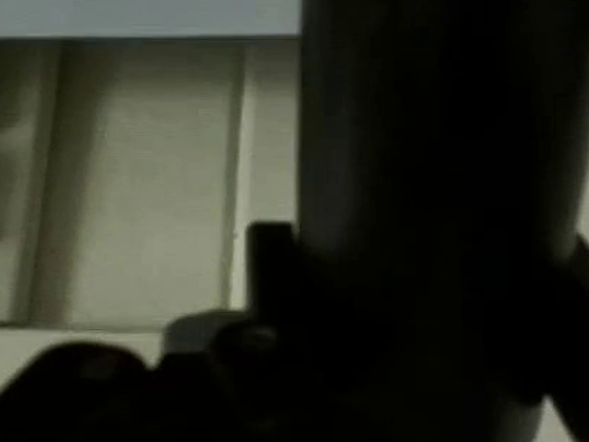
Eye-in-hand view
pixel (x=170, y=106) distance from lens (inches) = 14.4
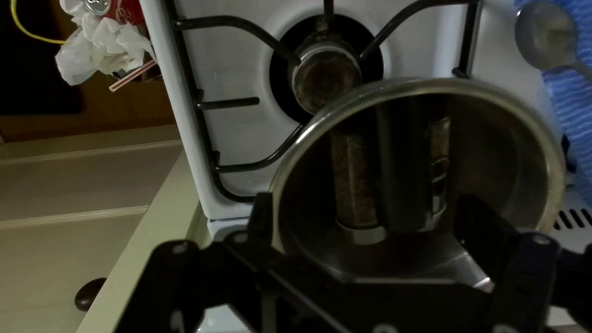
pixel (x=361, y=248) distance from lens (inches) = 10.4
